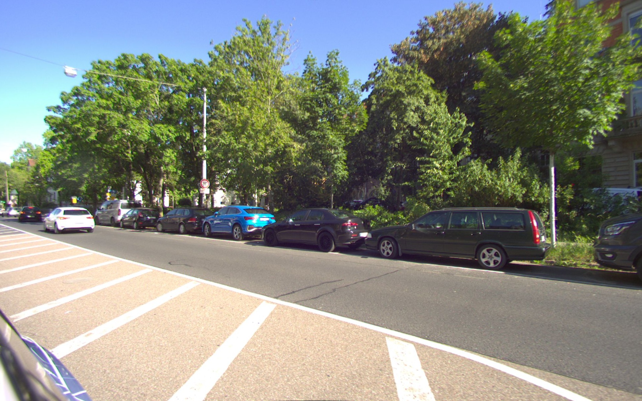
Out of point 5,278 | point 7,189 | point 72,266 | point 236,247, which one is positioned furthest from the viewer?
point 7,189

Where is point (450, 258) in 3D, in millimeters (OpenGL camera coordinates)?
(3356, -1444, -8343)

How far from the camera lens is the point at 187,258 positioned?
1043 centimetres

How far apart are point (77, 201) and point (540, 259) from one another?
58695 millimetres

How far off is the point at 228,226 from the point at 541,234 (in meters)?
11.9

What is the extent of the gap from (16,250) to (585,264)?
739 inches

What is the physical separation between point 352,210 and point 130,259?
14.6 metres

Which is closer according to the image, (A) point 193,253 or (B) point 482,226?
(B) point 482,226

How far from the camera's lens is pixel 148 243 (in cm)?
1573

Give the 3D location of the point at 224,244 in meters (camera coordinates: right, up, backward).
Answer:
(-4.21, -2.02, -15.41)

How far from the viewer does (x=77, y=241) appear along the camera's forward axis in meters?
16.6

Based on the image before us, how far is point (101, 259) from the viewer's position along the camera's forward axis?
33.6 feet

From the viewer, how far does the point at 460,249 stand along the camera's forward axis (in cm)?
822

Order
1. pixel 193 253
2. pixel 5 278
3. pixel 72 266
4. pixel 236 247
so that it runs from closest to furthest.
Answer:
pixel 5 278
pixel 72 266
pixel 193 253
pixel 236 247

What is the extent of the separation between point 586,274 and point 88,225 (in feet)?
69.9

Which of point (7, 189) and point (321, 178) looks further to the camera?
point (7, 189)

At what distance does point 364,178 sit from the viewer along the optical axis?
2285 cm

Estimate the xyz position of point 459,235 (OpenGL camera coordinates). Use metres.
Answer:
(3.55, -0.86, -8.24)

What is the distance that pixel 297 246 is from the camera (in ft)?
38.4

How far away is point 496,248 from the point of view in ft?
25.1

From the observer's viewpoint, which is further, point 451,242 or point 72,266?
point 72,266

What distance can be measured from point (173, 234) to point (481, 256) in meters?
16.1

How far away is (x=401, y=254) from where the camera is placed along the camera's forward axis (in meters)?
9.18
